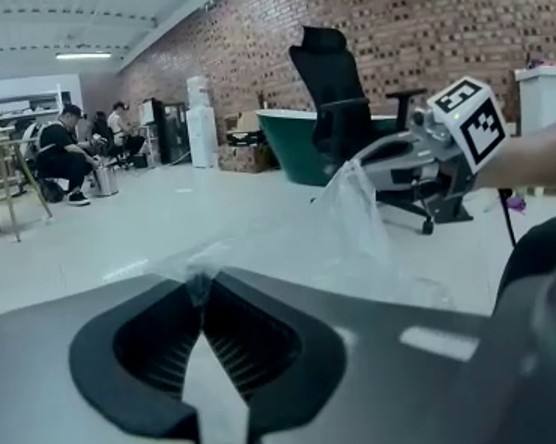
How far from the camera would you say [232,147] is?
8.190 feet

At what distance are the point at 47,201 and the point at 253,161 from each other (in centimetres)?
239.1

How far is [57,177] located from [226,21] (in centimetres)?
286.5

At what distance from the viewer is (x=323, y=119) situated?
44.43 inches

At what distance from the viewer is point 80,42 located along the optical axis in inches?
94.35

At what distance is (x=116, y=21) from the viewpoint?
2.187 m

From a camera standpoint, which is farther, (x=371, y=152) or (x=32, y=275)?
(x=32, y=275)

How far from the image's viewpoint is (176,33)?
2.596m

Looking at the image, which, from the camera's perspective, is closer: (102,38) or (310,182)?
(310,182)

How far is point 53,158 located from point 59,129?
305 mm

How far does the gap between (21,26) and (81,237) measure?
409.9 cm

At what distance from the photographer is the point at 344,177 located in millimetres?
275

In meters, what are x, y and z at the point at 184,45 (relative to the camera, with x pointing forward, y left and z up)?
(2.649, 1.335, 2.768)

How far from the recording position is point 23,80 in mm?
2117

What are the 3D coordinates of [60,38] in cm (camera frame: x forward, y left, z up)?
(196.7, 384.6, 329.4)

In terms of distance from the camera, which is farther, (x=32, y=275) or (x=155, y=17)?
(x=155, y=17)

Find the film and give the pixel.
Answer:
[361,212]

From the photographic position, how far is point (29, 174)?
3.477ft
